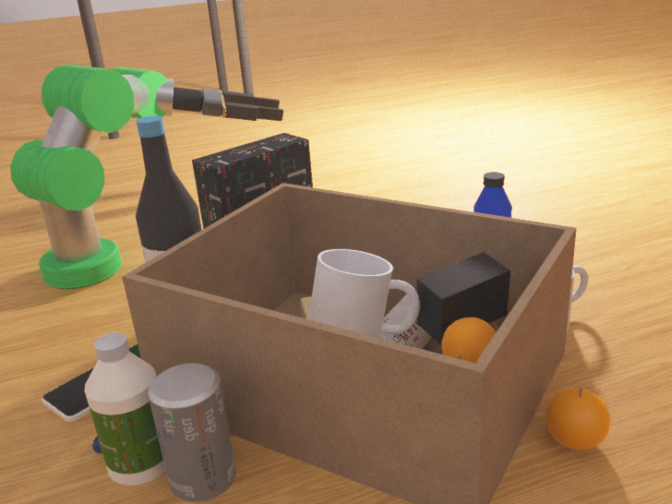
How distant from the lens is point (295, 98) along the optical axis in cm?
213.5

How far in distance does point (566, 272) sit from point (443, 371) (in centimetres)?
27.2

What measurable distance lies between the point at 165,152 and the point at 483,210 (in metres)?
0.444

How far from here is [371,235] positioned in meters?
0.908

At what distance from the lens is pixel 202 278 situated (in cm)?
83.4

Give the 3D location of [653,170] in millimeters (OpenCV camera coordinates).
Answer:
(637, -164, 1381)

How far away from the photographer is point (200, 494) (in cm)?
65.7

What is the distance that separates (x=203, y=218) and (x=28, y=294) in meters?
0.324

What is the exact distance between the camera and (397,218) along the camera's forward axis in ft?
2.872

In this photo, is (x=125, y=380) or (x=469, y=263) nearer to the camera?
(x=125, y=380)

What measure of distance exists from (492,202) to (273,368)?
1.480 feet

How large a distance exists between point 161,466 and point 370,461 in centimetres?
21.7

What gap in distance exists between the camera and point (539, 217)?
3.977 feet

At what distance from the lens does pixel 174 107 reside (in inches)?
54.21

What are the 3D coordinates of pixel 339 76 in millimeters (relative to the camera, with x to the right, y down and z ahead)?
(11, -606, 2385)

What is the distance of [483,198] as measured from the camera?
0.979 metres

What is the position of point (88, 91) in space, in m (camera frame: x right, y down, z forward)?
(-0.364, -0.235, 1.020)

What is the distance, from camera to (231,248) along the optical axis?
872mm

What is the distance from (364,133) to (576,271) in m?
0.942
